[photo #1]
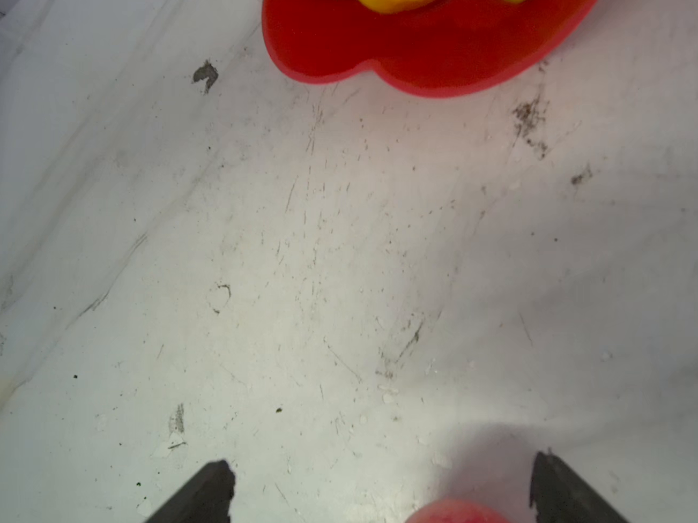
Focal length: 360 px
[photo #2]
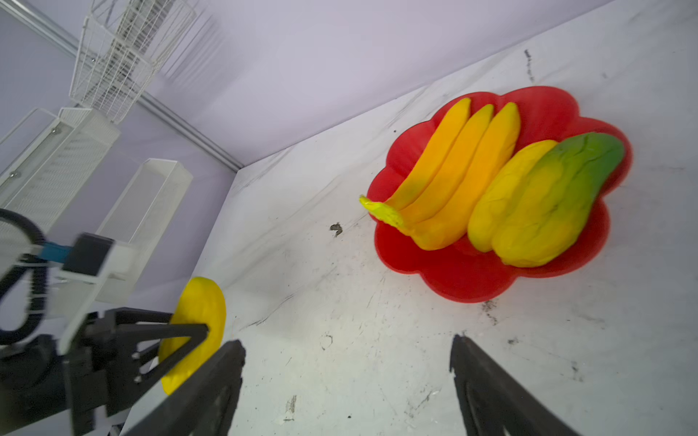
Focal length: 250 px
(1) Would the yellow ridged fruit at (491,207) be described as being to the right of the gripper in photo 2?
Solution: Yes
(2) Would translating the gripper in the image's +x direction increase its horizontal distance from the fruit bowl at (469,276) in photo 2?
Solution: No
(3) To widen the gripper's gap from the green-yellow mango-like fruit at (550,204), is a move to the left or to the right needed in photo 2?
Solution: Left
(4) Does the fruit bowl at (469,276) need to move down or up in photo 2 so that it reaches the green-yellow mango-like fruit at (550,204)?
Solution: Up
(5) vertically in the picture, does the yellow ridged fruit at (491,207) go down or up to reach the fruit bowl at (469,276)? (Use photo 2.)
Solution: Down
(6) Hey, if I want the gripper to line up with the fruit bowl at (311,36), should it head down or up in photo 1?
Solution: Up
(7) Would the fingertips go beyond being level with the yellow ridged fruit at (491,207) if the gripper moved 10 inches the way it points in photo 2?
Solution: Yes
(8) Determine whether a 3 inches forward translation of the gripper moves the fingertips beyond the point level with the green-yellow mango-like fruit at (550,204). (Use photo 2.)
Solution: No
